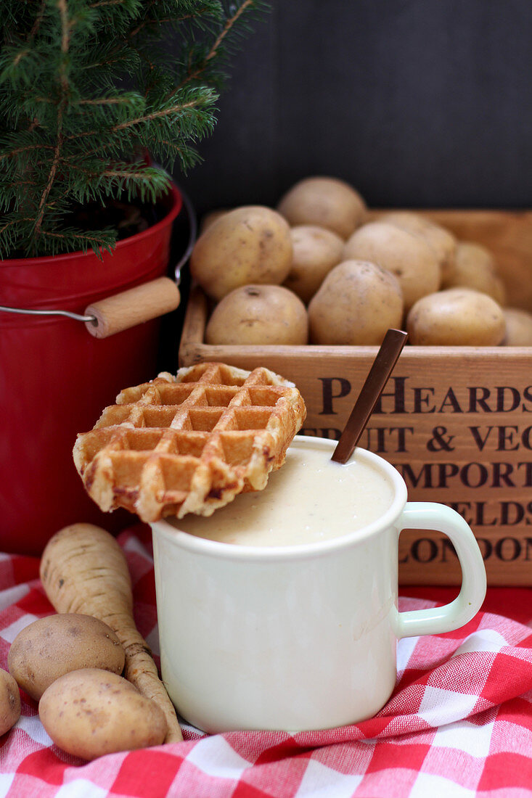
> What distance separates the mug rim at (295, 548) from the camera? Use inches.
17 inches
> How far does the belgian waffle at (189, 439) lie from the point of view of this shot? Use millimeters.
484 millimeters
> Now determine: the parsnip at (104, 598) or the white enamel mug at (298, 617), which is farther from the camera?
the parsnip
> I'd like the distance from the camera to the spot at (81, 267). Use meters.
0.54 meters
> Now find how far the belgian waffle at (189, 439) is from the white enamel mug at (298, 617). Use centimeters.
9 centimeters
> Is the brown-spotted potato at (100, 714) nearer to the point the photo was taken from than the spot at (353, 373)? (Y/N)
Y
